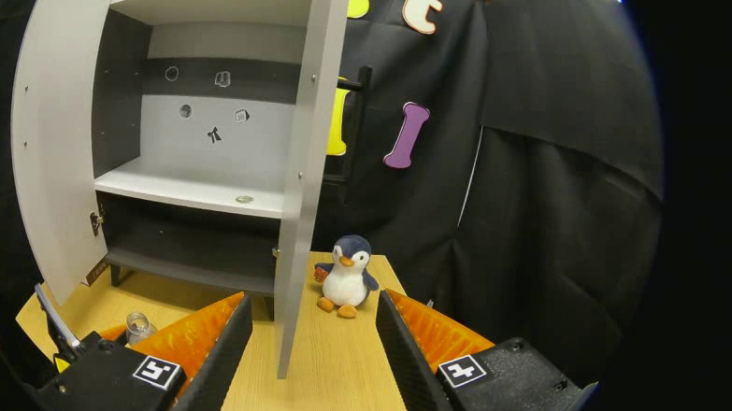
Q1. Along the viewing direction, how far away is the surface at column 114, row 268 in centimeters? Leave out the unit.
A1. 50.6

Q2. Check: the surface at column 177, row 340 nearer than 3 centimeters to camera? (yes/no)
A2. No

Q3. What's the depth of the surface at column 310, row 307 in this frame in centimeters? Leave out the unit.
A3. 69.3

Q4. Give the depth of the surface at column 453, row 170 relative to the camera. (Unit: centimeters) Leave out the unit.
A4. 122.6

